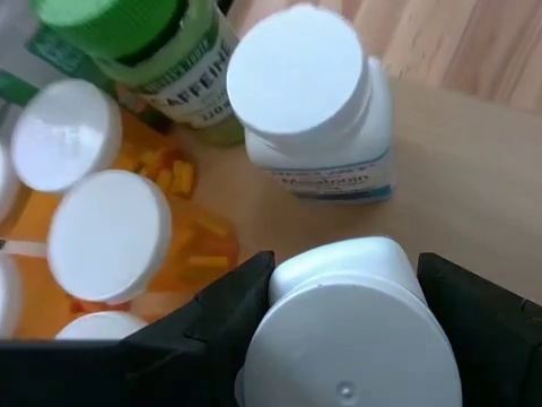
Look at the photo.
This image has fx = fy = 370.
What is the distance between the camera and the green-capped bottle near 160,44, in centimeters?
About 12.2 cm
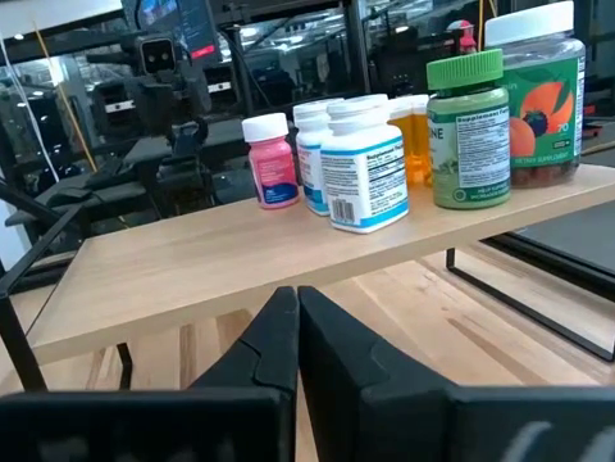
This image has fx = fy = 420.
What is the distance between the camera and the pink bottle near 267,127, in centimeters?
About 35.2 cm
